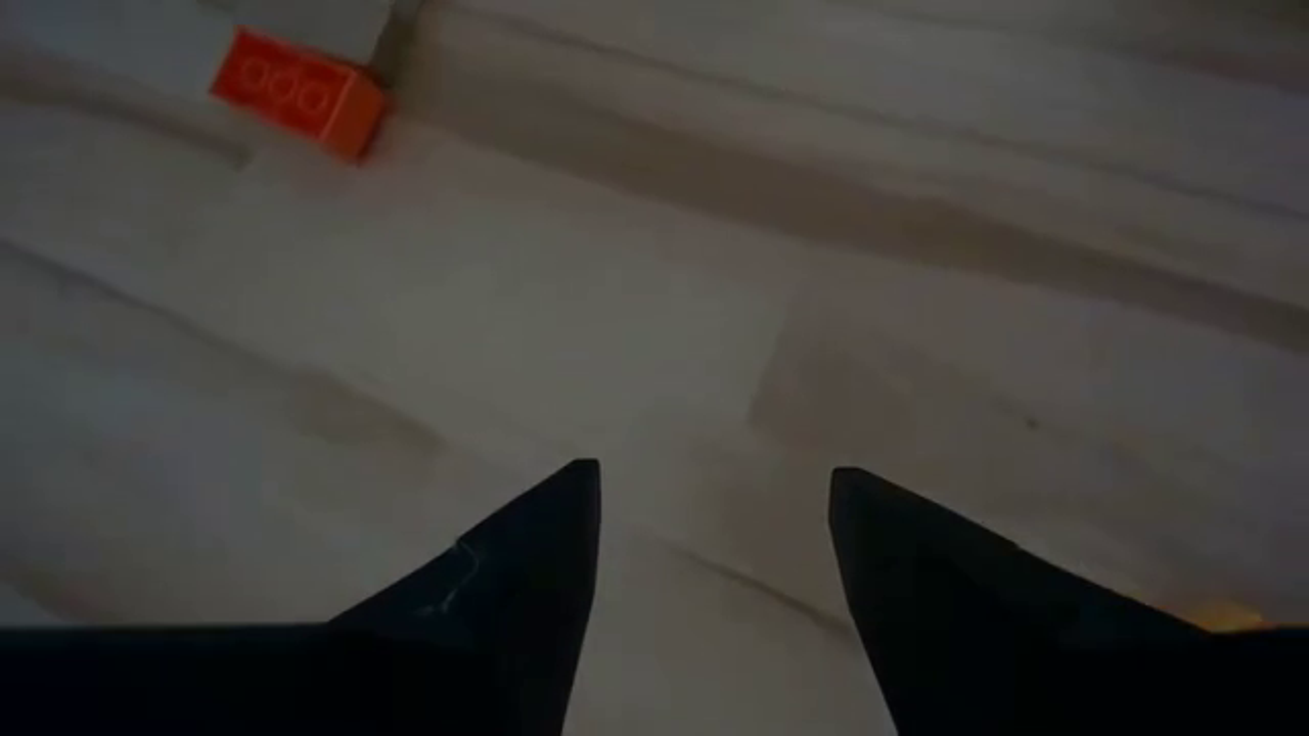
how long the orange brick in real life
No need to be exact. Use a full sentence.
Taking its longest dimension, the orange brick measures about 7cm.
Give me the width of the orange brick, please. No need to be exact. Use a full sentence.
Edge to edge, the orange brick spans 3cm.
Work out how far the orange brick is from the camera's viewpoint. No need to be exact. Use a full sentence.
The camera depth at the orange brick is 26cm.
